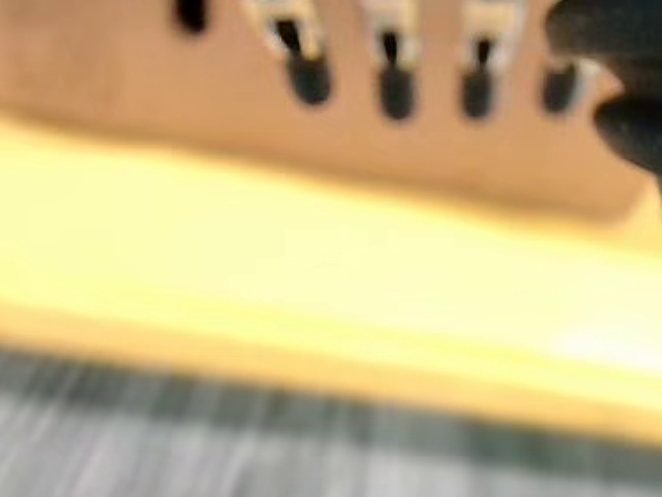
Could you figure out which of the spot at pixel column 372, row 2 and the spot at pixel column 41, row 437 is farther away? the spot at pixel column 41, row 437
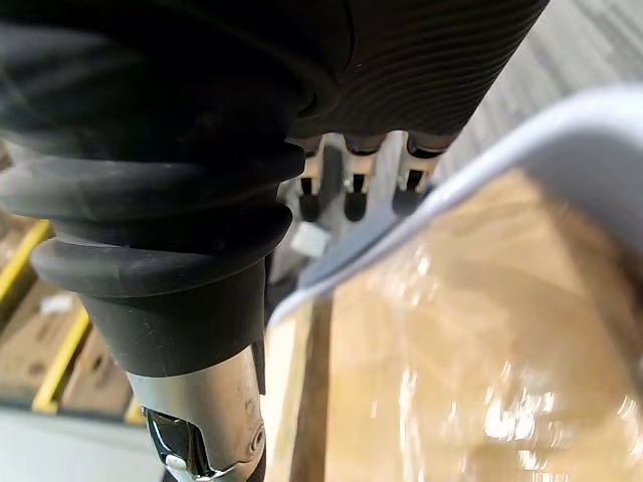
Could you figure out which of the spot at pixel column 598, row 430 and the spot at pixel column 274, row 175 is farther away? the spot at pixel column 598, row 430
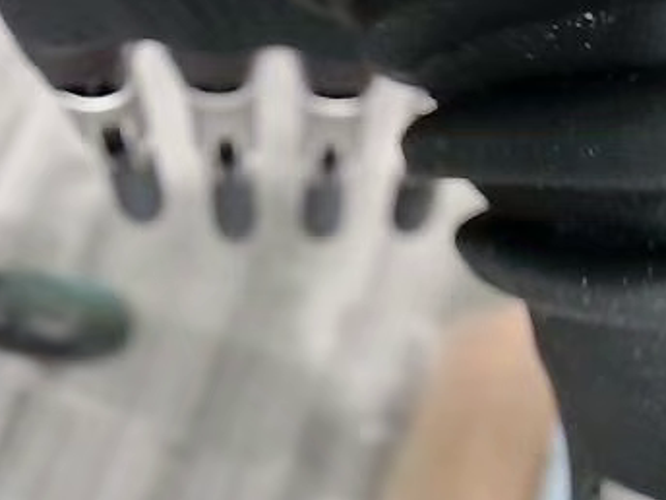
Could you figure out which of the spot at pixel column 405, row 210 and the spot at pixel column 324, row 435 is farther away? the spot at pixel column 324, row 435
